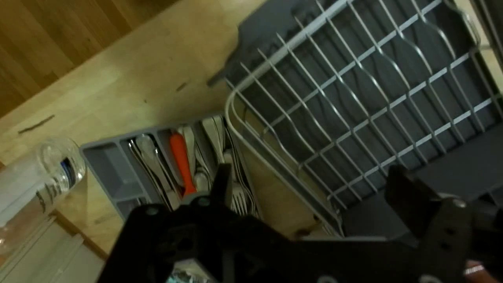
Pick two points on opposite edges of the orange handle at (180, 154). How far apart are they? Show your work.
Real size ≈ 11.7 cm
Opposite edges: (174, 132), (191, 193)
Size in pixels = √((191 − 174)² + (193 − 132)²) = 63 px
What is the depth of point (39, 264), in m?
1.585
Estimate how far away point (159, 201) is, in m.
0.541
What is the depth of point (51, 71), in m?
1.359
